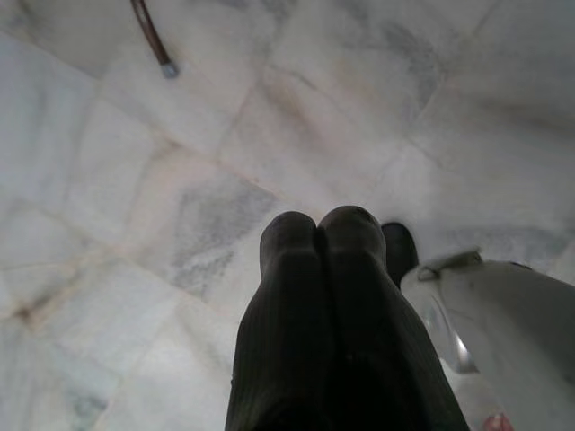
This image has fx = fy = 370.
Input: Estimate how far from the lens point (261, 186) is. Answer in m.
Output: 0.614 m
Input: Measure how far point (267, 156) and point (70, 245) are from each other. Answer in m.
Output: 0.402 m
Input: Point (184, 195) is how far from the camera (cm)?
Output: 63.5 cm
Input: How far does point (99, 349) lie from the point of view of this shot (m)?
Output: 0.676 m
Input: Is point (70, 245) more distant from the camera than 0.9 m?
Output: no
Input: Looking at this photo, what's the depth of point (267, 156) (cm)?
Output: 60.8 cm
